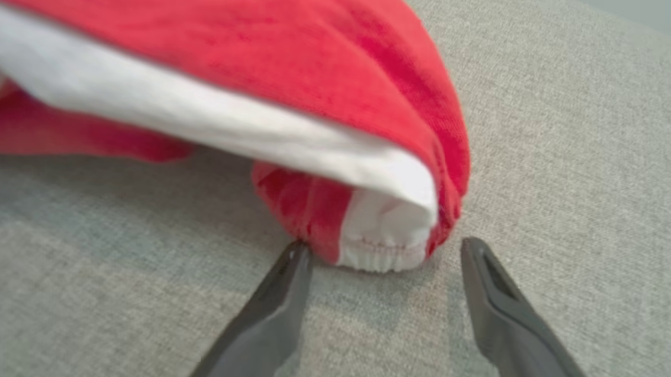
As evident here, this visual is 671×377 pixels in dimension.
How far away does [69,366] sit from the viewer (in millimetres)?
93

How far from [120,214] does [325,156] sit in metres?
0.073

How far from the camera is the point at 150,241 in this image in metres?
0.113

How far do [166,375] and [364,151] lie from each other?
0.072 meters

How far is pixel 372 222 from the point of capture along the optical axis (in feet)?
0.308

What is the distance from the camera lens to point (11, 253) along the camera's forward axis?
11.0cm

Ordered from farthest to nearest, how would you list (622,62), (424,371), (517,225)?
(622,62)
(517,225)
(424,371)

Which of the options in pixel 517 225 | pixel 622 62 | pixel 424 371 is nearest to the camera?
pixel 424 371

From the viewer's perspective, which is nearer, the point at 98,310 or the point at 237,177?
the point at 98,310

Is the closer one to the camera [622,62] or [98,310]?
[98,310]

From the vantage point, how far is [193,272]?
0.107m

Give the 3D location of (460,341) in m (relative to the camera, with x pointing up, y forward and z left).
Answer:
(-0.041, 0.095, -0.033)

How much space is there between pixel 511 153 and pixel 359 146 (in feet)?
0.274

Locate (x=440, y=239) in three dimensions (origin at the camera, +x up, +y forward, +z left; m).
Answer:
(-0.014, 0.100, -0.028)

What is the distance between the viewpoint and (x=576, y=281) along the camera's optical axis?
0.106 metres

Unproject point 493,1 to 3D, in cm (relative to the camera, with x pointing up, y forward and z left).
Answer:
(11.3, 22.5, -9.5)

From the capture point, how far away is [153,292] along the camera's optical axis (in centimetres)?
10.3

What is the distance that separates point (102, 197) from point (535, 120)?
161 millimetres

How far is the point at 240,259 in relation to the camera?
0.360 ft

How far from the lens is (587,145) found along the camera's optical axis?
14.5 cm

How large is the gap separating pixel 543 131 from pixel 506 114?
1.6 cm

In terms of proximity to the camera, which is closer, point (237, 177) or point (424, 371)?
point (424, 371)

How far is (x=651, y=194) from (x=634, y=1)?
0.545m
